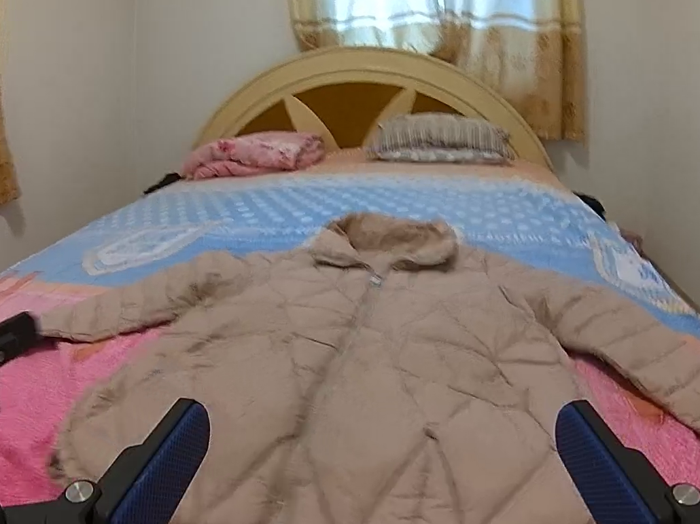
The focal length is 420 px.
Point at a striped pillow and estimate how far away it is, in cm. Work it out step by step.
Position in the image: (438, 134)
Edge pixels: (371, 134), (509, 139)
Span in the image = sqrt((509 - 371)^2 + (139 - 134)^2) = 138 px
True span: about 60.2 cm
Depth = focal length * true span / span in the image = 420 * 60.2 / 138 = 183.2 cm
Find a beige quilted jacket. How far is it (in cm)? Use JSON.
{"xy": [382, 377], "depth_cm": 37.3}
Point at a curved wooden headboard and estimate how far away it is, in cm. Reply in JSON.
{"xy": [336, 95], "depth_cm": 189.7}
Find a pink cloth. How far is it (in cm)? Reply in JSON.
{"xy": [276, 150], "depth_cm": 155.6}
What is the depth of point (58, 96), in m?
1.508
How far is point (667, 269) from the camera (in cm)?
178.7
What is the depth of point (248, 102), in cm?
196.0
